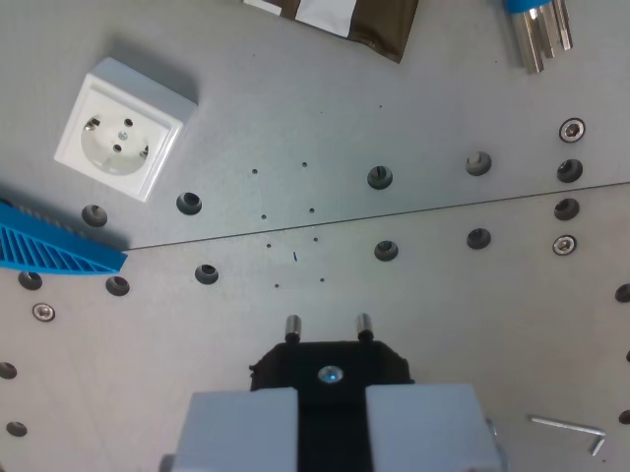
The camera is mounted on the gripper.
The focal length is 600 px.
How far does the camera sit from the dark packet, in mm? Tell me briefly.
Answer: The range from the camera to the dark packet is 362 mm.
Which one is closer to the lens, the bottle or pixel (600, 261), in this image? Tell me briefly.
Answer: I don't see the bottle anywhere in the frame.
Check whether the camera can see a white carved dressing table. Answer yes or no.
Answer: no
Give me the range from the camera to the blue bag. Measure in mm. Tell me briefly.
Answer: The camera can't see the blue bag from here.
